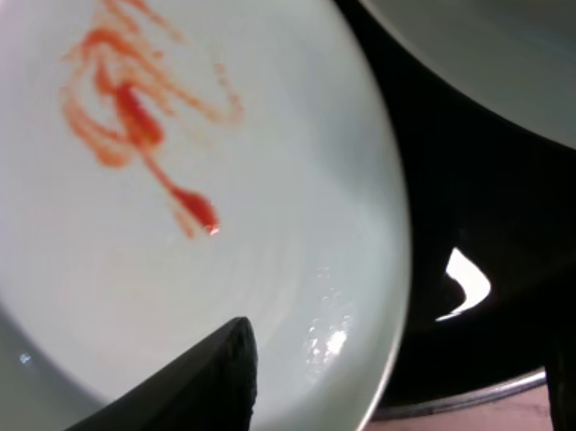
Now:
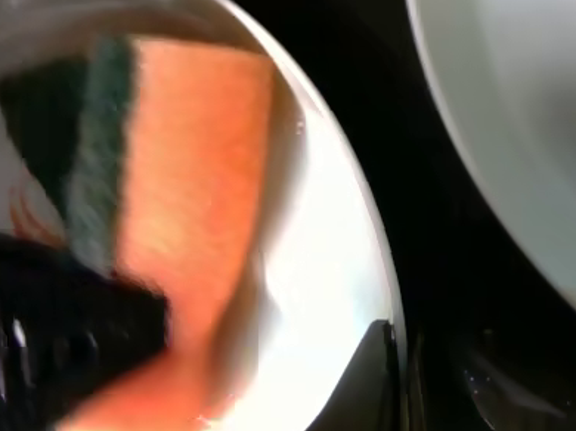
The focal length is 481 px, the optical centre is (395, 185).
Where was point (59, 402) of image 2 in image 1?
moved
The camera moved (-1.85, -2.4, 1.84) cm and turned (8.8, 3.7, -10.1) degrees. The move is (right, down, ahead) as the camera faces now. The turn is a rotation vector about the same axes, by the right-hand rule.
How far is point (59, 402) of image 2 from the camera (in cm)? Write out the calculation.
Same point in image 1: it moved, so can't triangulate
Estimated depth ≈ 8.6 cm
